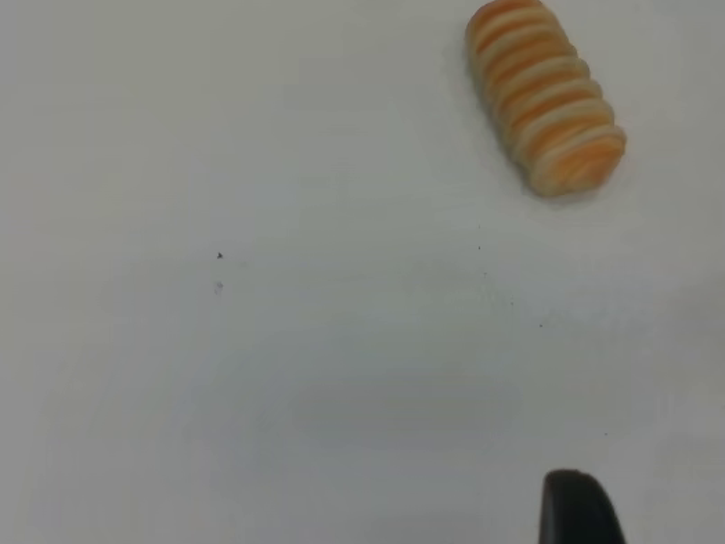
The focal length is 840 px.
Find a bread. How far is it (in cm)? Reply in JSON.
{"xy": [555, 119], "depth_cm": 50.1}
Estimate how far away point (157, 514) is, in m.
0.437
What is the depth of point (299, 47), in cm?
58.2
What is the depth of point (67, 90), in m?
0.566
